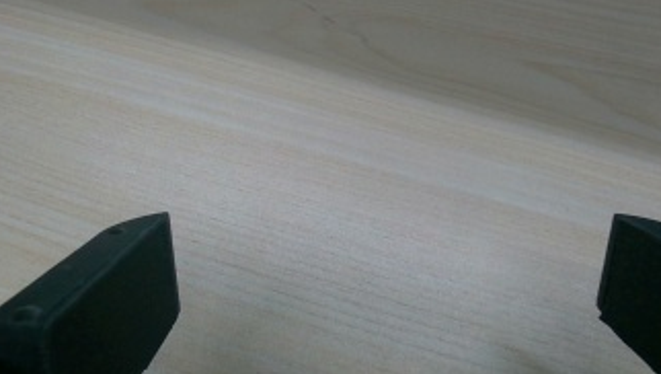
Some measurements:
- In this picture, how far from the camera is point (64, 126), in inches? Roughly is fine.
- 8 in
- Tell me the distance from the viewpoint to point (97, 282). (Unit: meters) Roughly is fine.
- 0.07 m
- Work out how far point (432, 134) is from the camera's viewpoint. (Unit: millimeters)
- 200 mm
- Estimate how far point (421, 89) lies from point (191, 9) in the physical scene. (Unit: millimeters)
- 140 mm
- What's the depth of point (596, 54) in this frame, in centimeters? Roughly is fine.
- 24 cm
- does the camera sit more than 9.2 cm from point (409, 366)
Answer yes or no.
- yes
